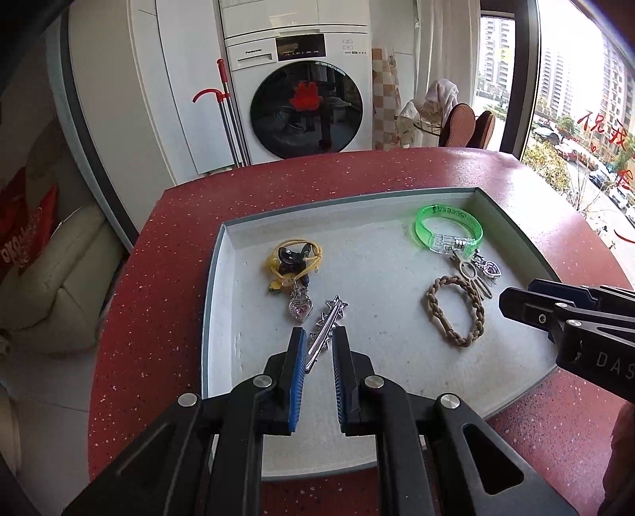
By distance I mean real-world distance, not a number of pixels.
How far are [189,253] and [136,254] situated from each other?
98 mm

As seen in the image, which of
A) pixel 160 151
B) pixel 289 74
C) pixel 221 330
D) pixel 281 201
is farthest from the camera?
pixel 289 74

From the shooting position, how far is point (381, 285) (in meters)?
0.20

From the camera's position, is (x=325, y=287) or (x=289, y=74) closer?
(x=325, y=287)

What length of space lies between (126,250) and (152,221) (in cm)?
92.5

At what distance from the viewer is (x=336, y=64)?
0.75 metres

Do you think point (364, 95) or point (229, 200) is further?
point (364, 95)

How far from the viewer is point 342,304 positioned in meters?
0.18

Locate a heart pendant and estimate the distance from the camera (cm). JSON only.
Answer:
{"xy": [300, 307], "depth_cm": 18.3}

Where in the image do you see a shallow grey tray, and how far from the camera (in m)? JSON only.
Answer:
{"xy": [222, 254], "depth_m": 0.206}

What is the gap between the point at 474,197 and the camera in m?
0.24

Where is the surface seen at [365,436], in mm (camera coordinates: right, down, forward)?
(28, 102, 124)

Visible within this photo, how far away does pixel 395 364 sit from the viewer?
15.3cm

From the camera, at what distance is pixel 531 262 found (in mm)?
175

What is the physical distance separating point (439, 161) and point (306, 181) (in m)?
0.24

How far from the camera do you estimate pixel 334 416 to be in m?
0.14

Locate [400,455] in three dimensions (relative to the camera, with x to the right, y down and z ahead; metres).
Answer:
(0.019, 0.043, 0.043)

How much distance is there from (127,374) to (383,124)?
52.19 inches

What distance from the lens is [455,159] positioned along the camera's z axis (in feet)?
1.20
